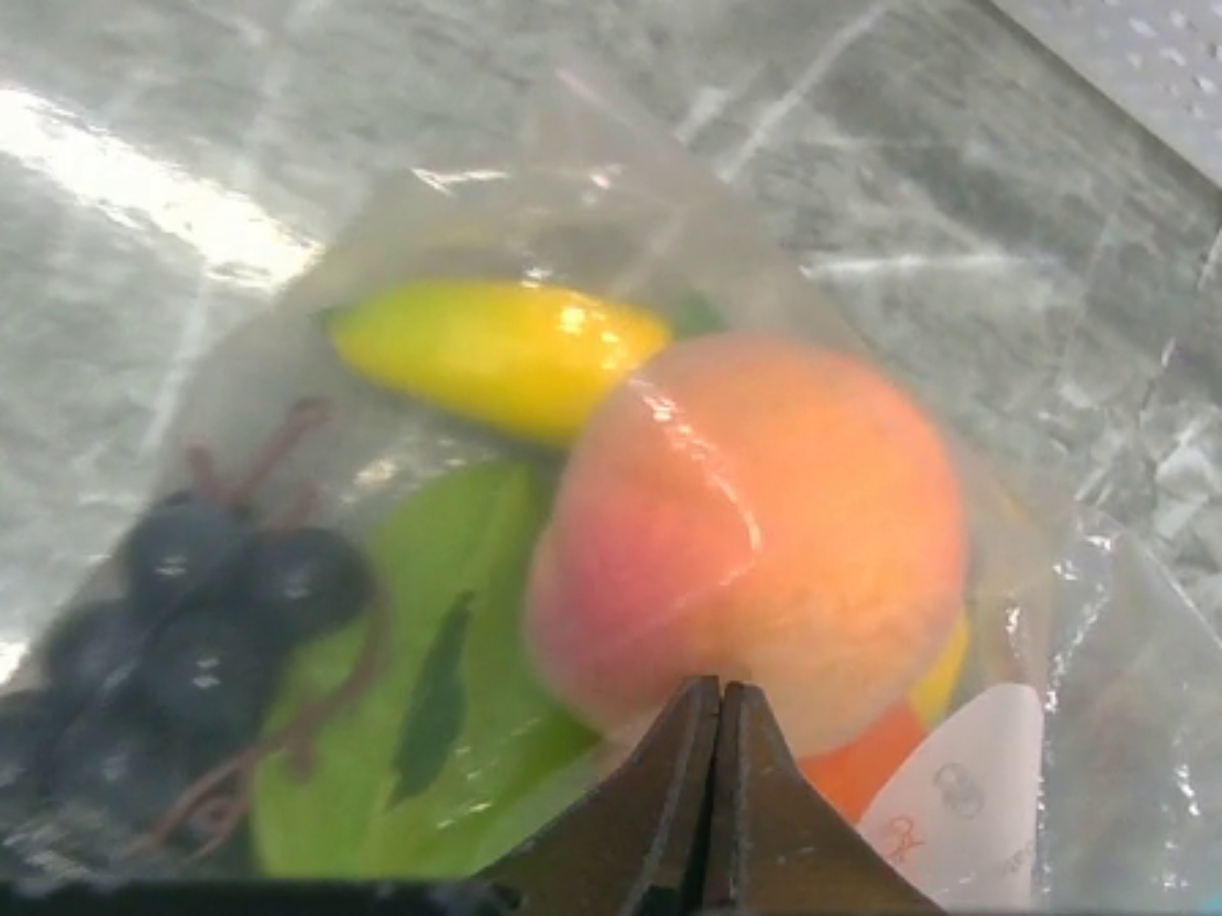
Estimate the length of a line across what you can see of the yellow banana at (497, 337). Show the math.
Real size ≈ 2.6 cm
Edges: (474, 420), (513, 283)
Size in pixels = sqrt((513 - 474)^2 + (420 - 283)^2) = 142 px
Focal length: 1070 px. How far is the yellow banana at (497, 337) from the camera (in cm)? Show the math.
Depth = focal length * real size / size in pixels = 1070 * 2.6 / 142 = 19.6 cm
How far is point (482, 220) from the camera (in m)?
0.22
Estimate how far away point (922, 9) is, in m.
0.26
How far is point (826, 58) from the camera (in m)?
0.25
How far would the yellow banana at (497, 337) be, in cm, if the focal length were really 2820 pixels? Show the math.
Depth = focal length * real size / size in pixels = 2820 * 2.6 / 142 = 51.6 cm
